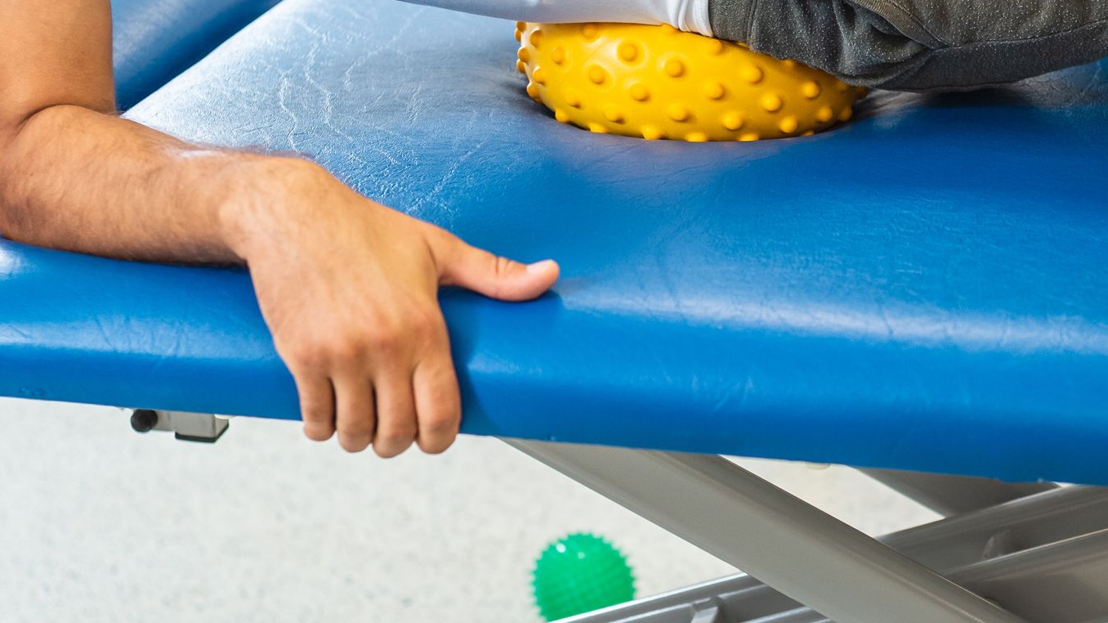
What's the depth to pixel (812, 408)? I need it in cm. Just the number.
87.4

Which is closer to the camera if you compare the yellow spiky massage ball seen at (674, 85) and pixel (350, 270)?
pixel (350, 270)

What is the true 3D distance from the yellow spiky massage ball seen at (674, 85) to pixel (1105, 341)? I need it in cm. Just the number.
30.3

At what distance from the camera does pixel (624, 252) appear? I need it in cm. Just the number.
94.0

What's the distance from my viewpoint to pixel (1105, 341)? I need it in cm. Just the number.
87.0

